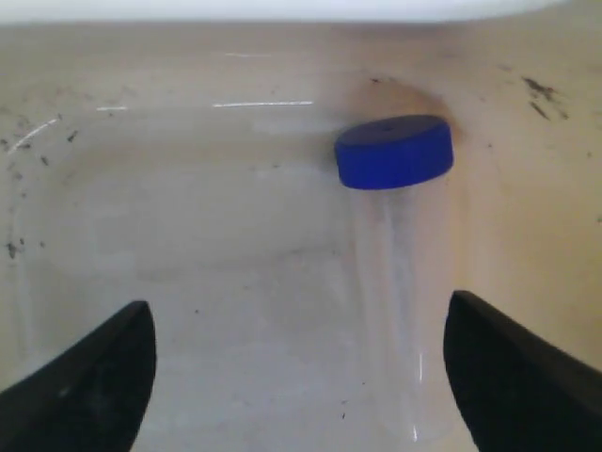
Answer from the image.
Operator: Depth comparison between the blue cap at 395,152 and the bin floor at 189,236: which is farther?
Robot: The bin floor
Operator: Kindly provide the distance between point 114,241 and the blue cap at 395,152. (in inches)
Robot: About 3.5in
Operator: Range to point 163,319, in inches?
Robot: About 6.0in
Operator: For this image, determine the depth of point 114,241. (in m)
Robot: About 0.146m
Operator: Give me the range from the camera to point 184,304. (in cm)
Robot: About 15.3cm
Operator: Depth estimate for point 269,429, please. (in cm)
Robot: About 16.7cm
